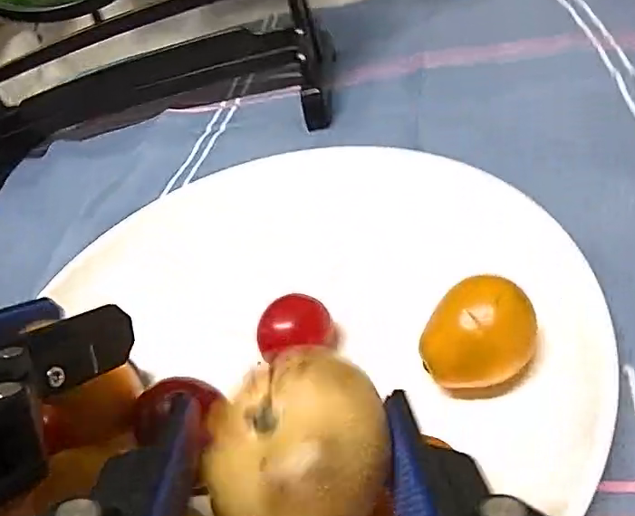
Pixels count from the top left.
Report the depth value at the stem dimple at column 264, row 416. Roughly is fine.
Somewhere near 10 centimetres.
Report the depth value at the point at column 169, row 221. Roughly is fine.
Somewhere near 29 centimetres.
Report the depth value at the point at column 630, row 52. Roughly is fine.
Somewhere near 33 centimetres.
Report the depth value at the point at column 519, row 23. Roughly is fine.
Somewhere near 41 centimetres.
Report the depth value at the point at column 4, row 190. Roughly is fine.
Somewhere near 48 centimetres.
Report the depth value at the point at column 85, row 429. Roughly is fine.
Somewhere near 17 centimetres.
